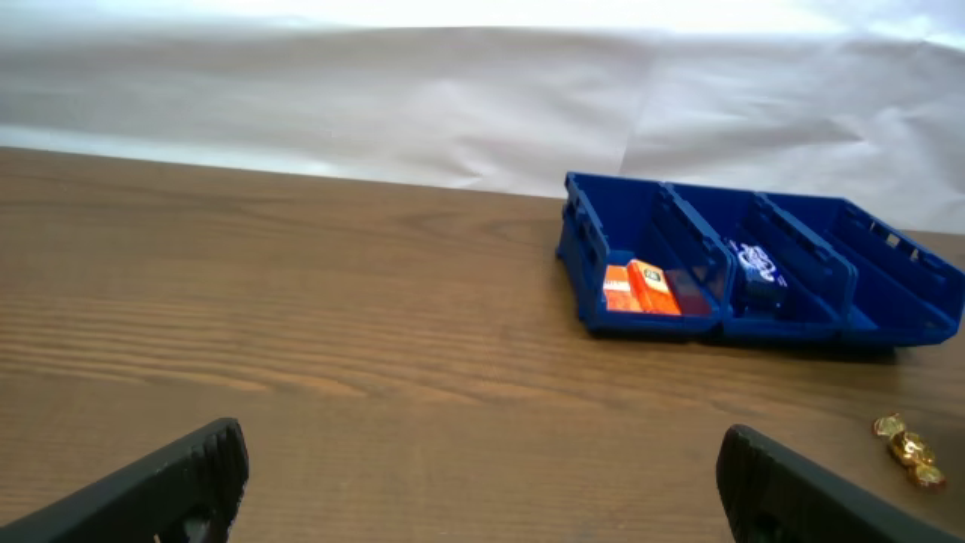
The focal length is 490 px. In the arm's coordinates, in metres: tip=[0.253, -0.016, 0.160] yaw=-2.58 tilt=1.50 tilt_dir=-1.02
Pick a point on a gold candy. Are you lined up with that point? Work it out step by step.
Gold candy: at (909, 450)
Going straight down, the gripper lands: below the image
Gap right in the image ≈ 0.302 m
Gap up in the image ≈ 0.170 m
Image right, in the arm's axes = (cos(yaw), sin(yaw)) = (cos(-2.58), sin(-2.58)) = (-0.846, -0.533)
Image up, in the arm's axes = (-sin(yaw), cos(yaw)) = (0.533, -0.846)
Move = gap right · image right + gap up · image up = 0.302 · (-0.846, -0.533) + 0.170 · (0.533, -0.846) = (-0.165, -0.305) m
Goal = tip + move = (0.253, -0.016) + (-0.165, -0.305) = (0.088, -0.321) m
Length of the move = √((-0.165)² + (-0.305)²) = 0.347 m
Lined up (within 0.02 m)? 0.347 ≥ 0.02, so no
